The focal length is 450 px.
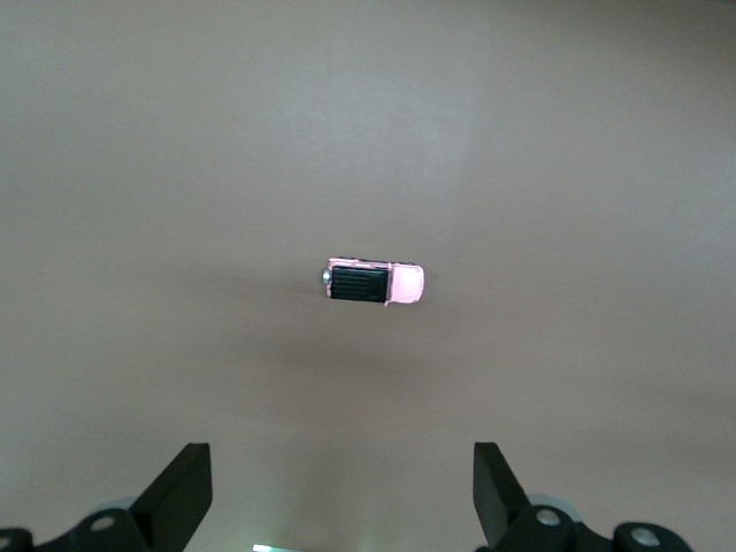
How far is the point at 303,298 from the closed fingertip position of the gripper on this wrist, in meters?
0.453

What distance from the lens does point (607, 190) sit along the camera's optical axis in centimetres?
59.3

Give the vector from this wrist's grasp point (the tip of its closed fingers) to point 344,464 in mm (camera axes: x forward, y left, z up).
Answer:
(496, 30, -210)

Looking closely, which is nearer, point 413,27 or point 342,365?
point 413,27

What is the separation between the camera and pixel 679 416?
26.22 inches

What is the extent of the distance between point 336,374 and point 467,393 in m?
0.192

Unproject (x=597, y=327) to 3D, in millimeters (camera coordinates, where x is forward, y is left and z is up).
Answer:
(632, -322, -66)

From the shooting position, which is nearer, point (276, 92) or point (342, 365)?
point (276, 92)

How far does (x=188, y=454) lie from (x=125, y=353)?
0.517 meters

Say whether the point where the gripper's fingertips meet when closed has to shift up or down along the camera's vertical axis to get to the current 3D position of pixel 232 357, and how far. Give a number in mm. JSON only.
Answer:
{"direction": "down", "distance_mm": 44}

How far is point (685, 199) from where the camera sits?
600 millimetres

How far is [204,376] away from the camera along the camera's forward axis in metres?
0.624

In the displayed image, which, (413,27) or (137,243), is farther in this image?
(137,243)

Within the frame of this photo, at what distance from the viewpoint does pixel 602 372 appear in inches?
25.44

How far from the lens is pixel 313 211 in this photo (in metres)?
0.585

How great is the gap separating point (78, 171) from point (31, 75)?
121mm

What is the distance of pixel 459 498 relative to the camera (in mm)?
679

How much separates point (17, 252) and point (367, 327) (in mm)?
471

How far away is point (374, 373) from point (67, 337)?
0.425 m

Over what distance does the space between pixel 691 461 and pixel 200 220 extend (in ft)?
2.653

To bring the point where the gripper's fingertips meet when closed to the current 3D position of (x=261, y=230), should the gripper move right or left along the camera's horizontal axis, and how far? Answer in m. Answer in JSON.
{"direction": "left", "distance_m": 0.134}

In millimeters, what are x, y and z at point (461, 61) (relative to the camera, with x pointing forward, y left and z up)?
(553, -112, 274)

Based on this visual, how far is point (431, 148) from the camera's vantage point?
57.4 centimetres

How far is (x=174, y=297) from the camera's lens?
60.0 cm

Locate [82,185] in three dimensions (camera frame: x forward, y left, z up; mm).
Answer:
(566, 371, 122)
